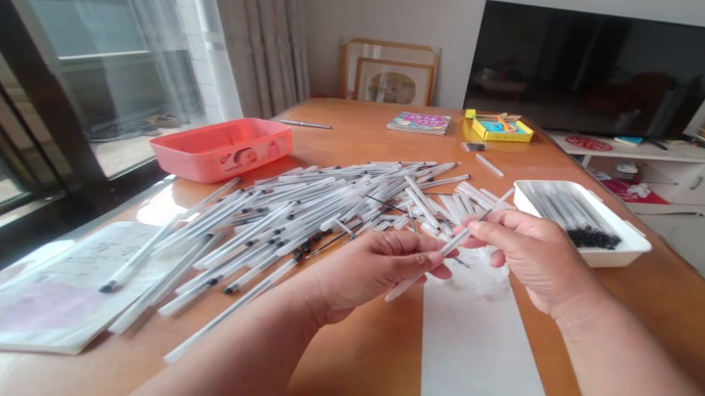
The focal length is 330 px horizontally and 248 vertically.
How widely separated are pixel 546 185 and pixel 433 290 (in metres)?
0.307

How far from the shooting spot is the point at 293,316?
280 mm

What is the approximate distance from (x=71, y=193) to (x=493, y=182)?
1.068 meters

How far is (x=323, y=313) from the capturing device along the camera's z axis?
0.293 m

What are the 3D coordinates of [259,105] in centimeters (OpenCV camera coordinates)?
(-32.4, -45.5, 126.7)

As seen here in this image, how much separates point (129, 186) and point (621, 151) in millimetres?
2135

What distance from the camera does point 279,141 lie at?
26.72 inches

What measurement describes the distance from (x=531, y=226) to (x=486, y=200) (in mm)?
261

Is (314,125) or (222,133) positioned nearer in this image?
(222,133)

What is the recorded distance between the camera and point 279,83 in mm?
1261

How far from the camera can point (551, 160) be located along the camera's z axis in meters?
0.707

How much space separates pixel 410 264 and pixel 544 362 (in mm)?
172

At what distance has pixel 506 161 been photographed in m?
0.693

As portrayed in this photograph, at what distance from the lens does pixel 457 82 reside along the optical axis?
1.473 metres

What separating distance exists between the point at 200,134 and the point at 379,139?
0.375m

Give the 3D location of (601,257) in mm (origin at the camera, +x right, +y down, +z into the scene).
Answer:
(311, 105, 368)

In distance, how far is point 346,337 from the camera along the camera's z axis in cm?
34.7

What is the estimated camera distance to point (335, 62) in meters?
1.722

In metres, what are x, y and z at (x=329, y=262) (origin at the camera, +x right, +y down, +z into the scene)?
(-0.014, 0.069, 0.299)
